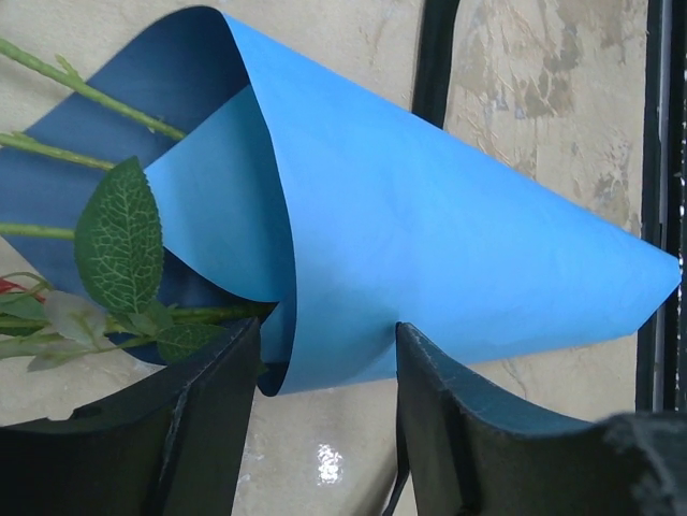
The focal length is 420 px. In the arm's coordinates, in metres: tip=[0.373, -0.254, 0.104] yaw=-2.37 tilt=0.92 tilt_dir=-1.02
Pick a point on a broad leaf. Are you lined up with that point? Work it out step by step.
Broad leaf: at (118, 239)
Spot straight below the gripper: (327, 330)
Offset right in the picture ≈ -0.069 m
Offset up in the picture ≈ 0.031 m
Picture right, in the arm's axes = (cos(yaw), sin(yaw)) = (cos(-2.37), sin(-2.37)) = (-0.717, -0.697)
Picture up, in the arm's axes = (-sin(yaw), cos(yaw)) = (0.697, -0.717)
Move = offset right × picture right + offset up × picture up = -0.069 × (-0.717, -0.697) + 0.031 × (0.697, -0.717) = (0.071, 0.026) m
New position = tip + move = (0.373, -0.254) + (0.071, 0.026) = (0.444, -0.228) m
Length of the move = √(0.071² + 0.026²) = 0.076 m
Lined up (within 0.02 m)? 0.076 ≥ 0.02, so no
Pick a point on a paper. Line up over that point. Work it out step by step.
Paper: at (313, 198)
Spot straight below the gripper: (327, 330)
Offset right in the picture ≈ -0.008 m
Offset up in the picture ≈ 0.043 m
Picture right, in the arm's axes = (cos(yaw), sin(yaw)) = (cos(-2.37), sin(-2.37)) = (-0.717, -0.697)
Picture up, in the arm's axes = (-sin(yaw), cos(yaw)) = (0.697, -0.717)
Move = offset right × picture right + offset up × picture up = -0.008 × (-0.717, -0.697) + 0.043 × (0.697, -0.717) = (0.036, -0.025) m
New position = tip + move = (0.373, -0.254) + (0.036, -0.025) = (0.409, -0.279) m
Length of the move = √(0.036² + (-0.025)²) = 0.044 m
Lined up before moving (within 0.02 m)? 0.044 ≥ 0.02, so no
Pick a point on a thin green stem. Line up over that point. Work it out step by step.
Thin green stem: at (68, 77)
Spot straight below the gripper: (327, 330)
Offset right in the picture ≈ -0.110 m
Offset up in the picture ≈ 0.114 m
Picture right, in the arm's axes = (cos(yaw), sin(yaw)) = (cos(-2.37), sin(-2.37)) = (-0.717, -0.697)
Picture up, in the arm's axes = (-sin(yaw), cos(yaw)) = (0.697, -0.717)
Move = offset right × picture right + offset up × picture up = -0.110 × (-0.717, -0.697) + 0.114 × (0.697, -0.717) = (0.158, -0.005) m
New position = tip + move = (0.373, -0.254) + (0.158, -0.005) = (0.531, -0.259) m
Length of the move = √(0.158² + (-0.005)²) = 0.158 m
Lined up before moving (within 0.02 m)? 0.158 ≥ 0.02, so no
